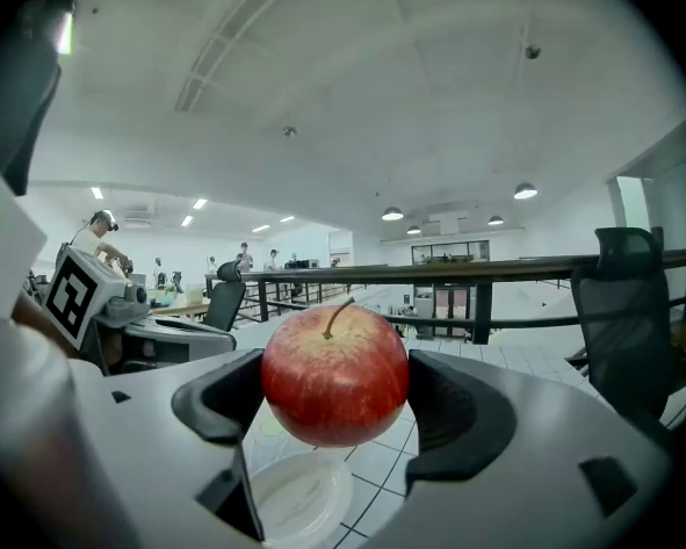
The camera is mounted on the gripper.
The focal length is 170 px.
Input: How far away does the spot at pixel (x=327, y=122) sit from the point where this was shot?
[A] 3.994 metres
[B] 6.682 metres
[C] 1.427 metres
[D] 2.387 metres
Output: D
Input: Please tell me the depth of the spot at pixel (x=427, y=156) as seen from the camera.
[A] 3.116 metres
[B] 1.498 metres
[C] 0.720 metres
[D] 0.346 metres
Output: A
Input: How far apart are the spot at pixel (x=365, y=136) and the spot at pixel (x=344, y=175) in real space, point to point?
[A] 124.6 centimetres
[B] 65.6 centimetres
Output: A
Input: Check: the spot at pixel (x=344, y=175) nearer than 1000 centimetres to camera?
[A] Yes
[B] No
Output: A
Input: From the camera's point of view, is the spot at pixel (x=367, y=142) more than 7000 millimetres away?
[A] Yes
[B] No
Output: B
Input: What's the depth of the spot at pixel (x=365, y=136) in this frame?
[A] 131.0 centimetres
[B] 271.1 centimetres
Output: B
